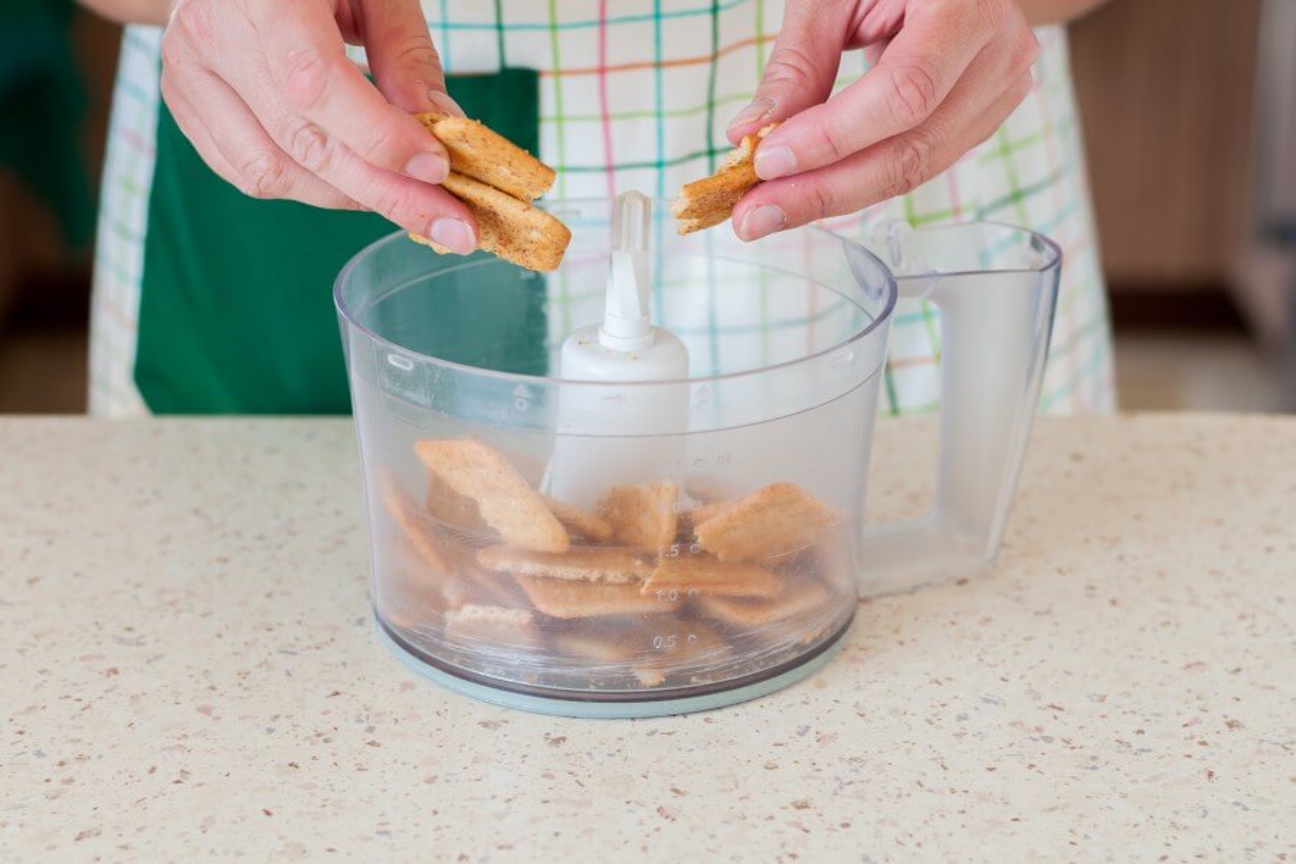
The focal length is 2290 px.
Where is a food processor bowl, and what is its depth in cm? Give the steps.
Location: (647, 465)
Endpoints: (370, 511), (1033, 385)
Apparent size = √((1033 − 370)² + (511 − 385)²) = 675 px
Physical size ≈ 22.6 cm
Depth = focal length × physical size ÷ apparent size = 2290 × 22.6 ÷ 675 = 76.7 cm
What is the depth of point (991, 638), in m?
0.820
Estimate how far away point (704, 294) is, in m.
0.916
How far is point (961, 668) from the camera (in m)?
0.799
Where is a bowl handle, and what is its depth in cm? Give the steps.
Location: (969, 396)
Endpoints: (938, 578), (1001, 226)
Apparent size = √((1001 − 938)² + (578 − 226)²) = 358 px
Physical size ≈ 13.0 cm
Depth = focal length × physical size ÷ apparent size = 2290 × 13.0 ÷ 358 = 83.2 cm
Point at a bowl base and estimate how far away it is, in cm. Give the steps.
Location: (612, 702)
Endpoints: (379, 637), (815, 671)
Apparent size = √((815 − 379)² + (671 − 637)²) = 437 px
Physical size ≈ 14.8 cm
Depth = focal length × physical size ÷ apparent size = 2290 × 14.8 ÷ 437 = 77.6 cm
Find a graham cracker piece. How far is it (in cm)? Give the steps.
Location: (568, 563)
Endpoints: (477, 559), (651, 569)
Apparent size = √((651 − 477)² + (569 − 559)²) = 174 px
Physical size ≈ 5.7 cm
Depth = focal length × physical size ÷ apparent size = 2290 × 5.7 ÷ 174 = 75.0 cm
